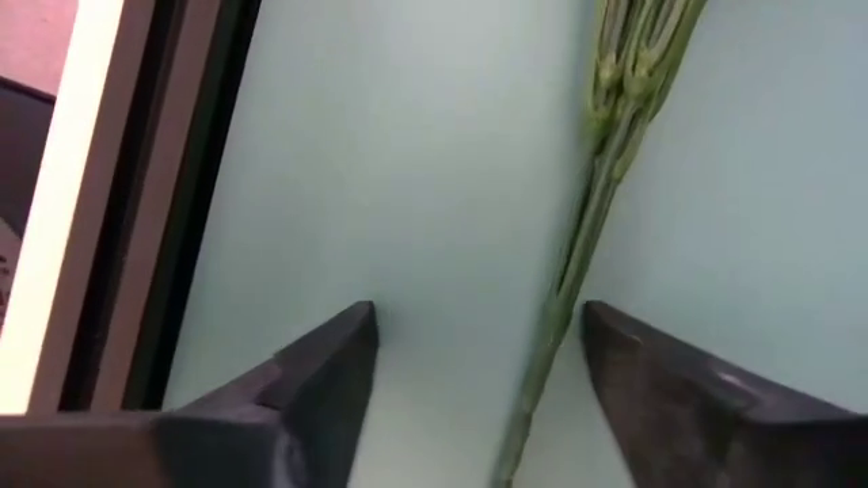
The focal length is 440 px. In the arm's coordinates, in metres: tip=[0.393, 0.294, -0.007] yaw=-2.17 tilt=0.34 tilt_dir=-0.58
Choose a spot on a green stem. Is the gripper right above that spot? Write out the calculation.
Green stem: at (577, 258)
Spot straight below the gripper: (479, 324)
Gap right in the image ≈ 0.021 m
Gap up in the image ≈ 0.017 m
Image right, in the arm's axes = (cos(yaw), sin(yaw)) = (cos(-2.17), sin(-2.17)) = (-0.564, -0.826)
Image up, in the arm's axes = (-sin(yaw), cos(yaw)) = (0.826, -0.564)
Move = gap right × image right + gap up × image up = 0.021 × (-0.564, -0.826) + 0.017 × (0.826, -0.564) = (0.002, -0.027) m
Goal = tip + move = (0.393, 0.294) + (0.002, -0.027) = (0.395, 0.267) m
Length of the move = √(0.002² + (-0.027)²) = 0.027 m
Lined up (within 0.02 m)? 0.027 ≥ 0.02, so no
